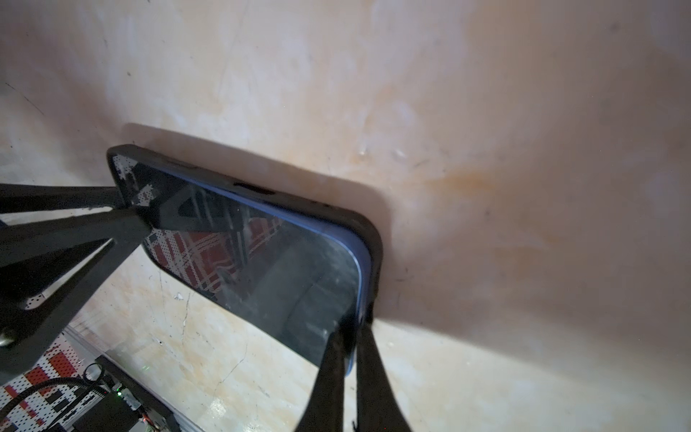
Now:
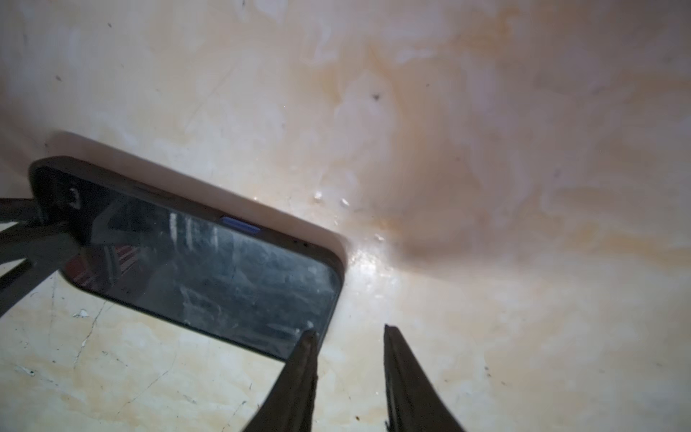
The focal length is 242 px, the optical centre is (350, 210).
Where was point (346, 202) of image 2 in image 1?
[401, 153]
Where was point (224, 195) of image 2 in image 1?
[262, 166]
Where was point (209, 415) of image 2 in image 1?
[282, 411]
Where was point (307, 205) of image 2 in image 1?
[351, 165]
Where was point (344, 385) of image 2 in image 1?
[421, 413]
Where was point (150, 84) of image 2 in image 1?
[185, 53]
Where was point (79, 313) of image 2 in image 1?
[177, 296]
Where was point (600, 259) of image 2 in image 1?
out of view
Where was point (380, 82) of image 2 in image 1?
out of view
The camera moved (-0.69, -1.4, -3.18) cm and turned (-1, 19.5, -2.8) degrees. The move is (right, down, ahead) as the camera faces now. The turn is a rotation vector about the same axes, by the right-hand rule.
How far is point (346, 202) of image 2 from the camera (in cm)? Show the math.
Same point in image 1: (401, 153)
Lens distortion: small
With the camera's turn undone = (401, 153) rotated by (1, -19.5, 2.8) degrees = (321, 150)
Shift in y = 150 − 202 = -52 px
Pixels from centre = 150 − 210 = -60 px
Depth = (focal length × move down − pixels from centre × move ahead) / shift = (242 × (-1.4) − (-60) × (-3.18)) / (-52) = (-338.8 − 190.8) / (-52) = -529.6 / (-52) = 10.2 cm
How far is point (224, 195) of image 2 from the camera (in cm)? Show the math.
Same point in image 1: (262, 166)
Lens distortion: small
With the camera's turn undone = (262, 166) rotated by (1, -19.5, 2.8) degrees = (153, 144)
Shift in x = 153 − 224 = -71 px
Pixels from centre = 153 − 350 = -197 px
Depth = (focal length × move right − pixels from centre × move ahead) / shift = (242 × (-0.69) − (-197) × (-3.18)) / (-71) = (-166.98 − 626.46) / (-71) = -793.44 / (-71) = 11.2 cm
